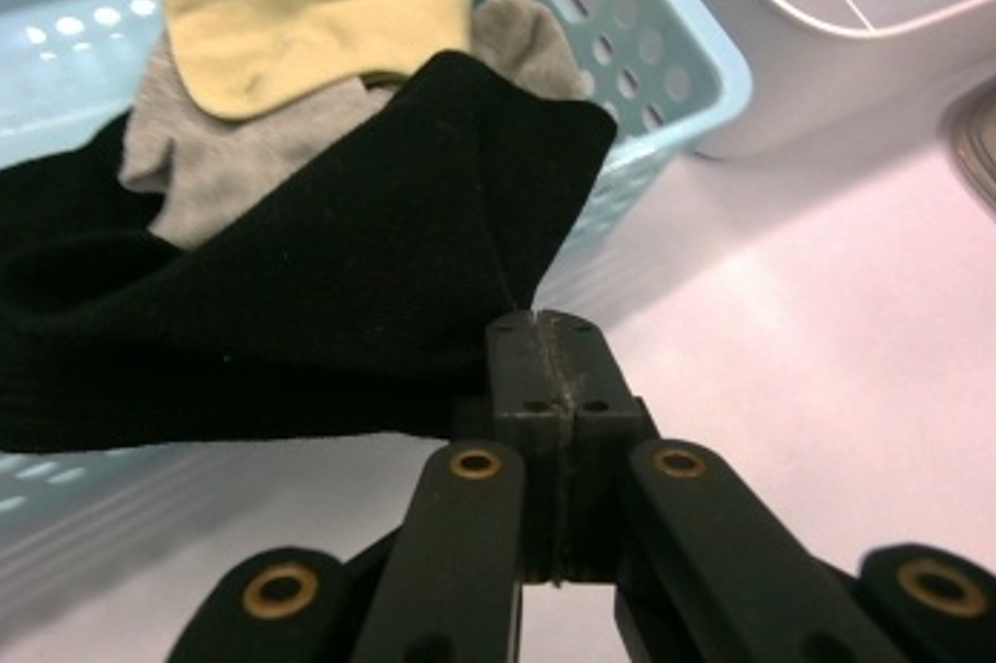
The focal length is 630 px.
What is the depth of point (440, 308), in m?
0.130
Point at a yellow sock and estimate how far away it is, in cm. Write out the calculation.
Pixel: (274, 33)
Edges: (173, 45), (466, 45)
Size in pixels = 466 - 173 = 293 px
True size ≈ 10.0 cm
Distance from the camera = focal length * true size / size in pixels = 630 * 10.0 / 293 = 21.5 cm
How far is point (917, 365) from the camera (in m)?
0.246
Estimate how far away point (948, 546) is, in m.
0.220
